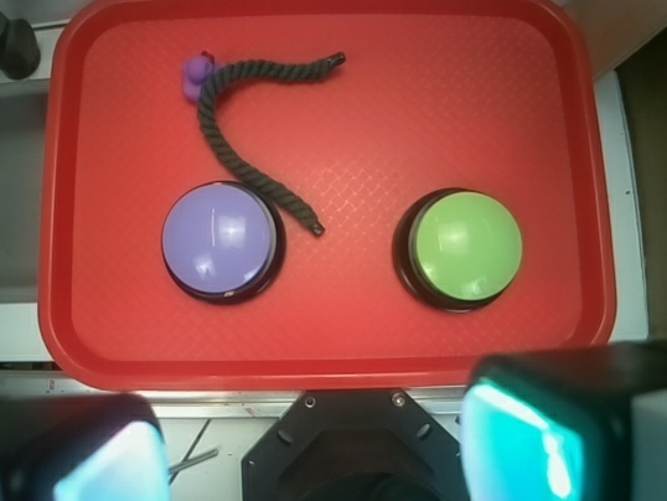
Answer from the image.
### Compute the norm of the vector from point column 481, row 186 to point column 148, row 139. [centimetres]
~24.7 cm.

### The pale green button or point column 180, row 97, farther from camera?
Point column 180, row 97.

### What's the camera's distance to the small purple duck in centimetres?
~29.1 cm.

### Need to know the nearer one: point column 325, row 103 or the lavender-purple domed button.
The lavender-purple domed button.

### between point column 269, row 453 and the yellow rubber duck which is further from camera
I'd need a view that shows the yellow rubber duck, and this one doesn't.

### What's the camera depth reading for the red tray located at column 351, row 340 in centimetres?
~28.4 cm.

